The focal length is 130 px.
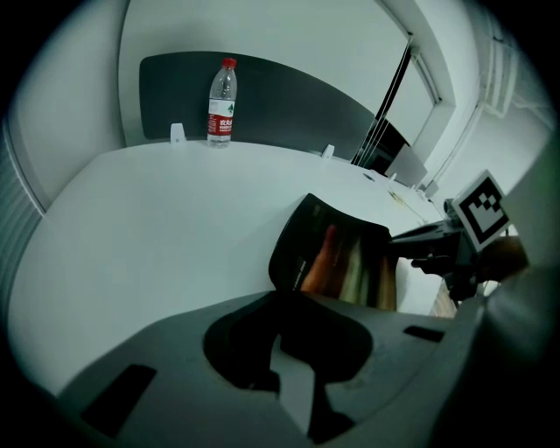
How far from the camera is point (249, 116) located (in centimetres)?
31.5

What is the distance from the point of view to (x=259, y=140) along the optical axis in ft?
1.259

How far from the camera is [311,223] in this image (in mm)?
188

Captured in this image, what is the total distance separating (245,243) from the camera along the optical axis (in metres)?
0.154

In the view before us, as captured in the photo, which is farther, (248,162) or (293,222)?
(248,162)

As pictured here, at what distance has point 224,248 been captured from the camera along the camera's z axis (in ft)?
0.468

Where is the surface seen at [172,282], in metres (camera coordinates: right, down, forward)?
(-0.107, 0.058, 0.102)

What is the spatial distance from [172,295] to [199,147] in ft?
1.168

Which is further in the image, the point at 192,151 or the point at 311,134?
the point at 311,134

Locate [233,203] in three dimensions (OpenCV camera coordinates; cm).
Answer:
(-7.3, -3.1, 19.2)

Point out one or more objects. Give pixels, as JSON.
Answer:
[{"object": "water bottle", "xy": [220, 103]}]

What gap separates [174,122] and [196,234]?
36.2cm

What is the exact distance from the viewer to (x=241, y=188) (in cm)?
22.0

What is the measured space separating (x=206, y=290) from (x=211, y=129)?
353 millimetres

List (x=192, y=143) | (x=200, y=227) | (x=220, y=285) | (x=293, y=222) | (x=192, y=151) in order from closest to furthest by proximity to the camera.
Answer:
(x=220, y=285) → (x=200, y=227) → (x=293, y=222) → (x=192, y=151) → (x=192, y=143)

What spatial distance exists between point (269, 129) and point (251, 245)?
387 mm

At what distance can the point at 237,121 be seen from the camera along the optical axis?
31.4 cm

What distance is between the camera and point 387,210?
1.128 ft
